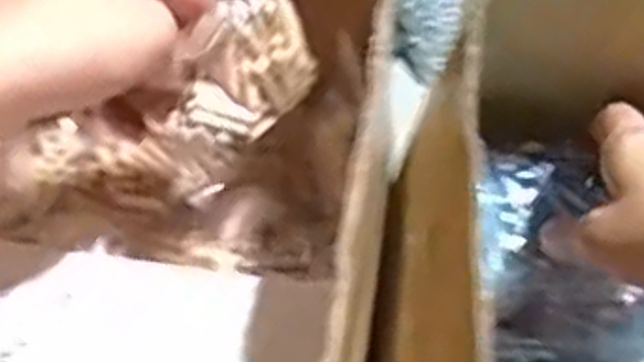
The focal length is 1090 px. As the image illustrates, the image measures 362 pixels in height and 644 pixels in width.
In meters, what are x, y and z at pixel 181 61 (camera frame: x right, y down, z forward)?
(-0.061, -0.052, 0.476)

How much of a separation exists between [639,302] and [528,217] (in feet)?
0.228

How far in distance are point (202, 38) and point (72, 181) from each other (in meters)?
0.163

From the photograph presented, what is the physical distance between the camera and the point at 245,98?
1.591ft

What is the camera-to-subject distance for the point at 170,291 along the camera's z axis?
516mm

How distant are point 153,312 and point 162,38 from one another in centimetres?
14.2

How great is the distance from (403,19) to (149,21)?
348 millimetres

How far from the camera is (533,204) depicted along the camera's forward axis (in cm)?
55.9

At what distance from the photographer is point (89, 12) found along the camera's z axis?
0.407 meters

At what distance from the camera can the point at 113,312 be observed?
507 mm

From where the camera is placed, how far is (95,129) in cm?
59.9

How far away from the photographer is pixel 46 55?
1.294 ft

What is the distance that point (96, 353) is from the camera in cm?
49.0

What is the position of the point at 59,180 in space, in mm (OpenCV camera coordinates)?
(-144, -1, 595)

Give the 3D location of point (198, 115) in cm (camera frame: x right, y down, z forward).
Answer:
(-5.5, -2.9, 48.6)

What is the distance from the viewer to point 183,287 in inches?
20.34

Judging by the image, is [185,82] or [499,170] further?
[499,170]

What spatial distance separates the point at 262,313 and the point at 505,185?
149 millimetres

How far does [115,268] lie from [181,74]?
0.107 meters
